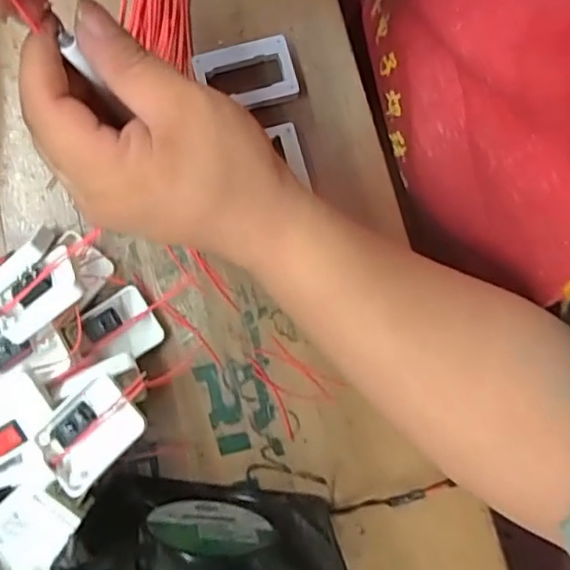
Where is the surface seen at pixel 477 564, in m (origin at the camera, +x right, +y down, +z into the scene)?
(0.102, 0.146, 0.377)

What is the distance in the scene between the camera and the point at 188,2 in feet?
1.18

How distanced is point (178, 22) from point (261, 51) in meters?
0.06

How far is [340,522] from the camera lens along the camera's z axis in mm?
369

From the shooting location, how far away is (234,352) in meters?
0.37

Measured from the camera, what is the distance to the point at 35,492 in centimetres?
30.0

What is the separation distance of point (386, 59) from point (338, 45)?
0.04 m

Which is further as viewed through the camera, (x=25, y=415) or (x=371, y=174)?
(x=371, y=174)

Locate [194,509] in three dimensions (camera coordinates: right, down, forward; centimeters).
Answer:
(-4.8, 10.8, 32.6)

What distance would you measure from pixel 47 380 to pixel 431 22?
29.2 cm

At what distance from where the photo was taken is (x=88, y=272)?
339 mm

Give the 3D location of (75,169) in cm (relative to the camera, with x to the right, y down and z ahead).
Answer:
(-8.0, -4.5, 21.4)

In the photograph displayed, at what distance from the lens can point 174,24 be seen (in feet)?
1.17

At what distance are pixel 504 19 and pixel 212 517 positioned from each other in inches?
10.93

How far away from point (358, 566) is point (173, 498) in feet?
0.36

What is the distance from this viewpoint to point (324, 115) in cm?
36.6

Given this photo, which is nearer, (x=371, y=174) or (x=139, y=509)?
(x=139, y=509)

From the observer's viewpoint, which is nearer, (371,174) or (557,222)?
(557,222)

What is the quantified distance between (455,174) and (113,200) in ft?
0.70

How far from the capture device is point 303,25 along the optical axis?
1.205ft

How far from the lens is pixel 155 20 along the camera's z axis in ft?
1.16
